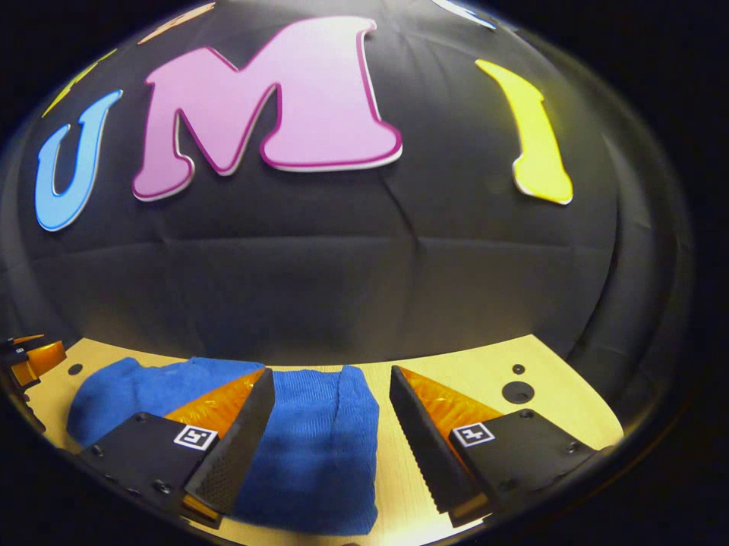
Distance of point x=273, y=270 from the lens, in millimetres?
about 288 mm

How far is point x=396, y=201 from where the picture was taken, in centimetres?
about 26.4 cm

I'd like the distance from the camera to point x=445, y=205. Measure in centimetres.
about 27.1 cm

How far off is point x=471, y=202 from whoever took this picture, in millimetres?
about 272 mm

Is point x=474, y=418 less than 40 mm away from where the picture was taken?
no

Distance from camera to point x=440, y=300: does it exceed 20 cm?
yes

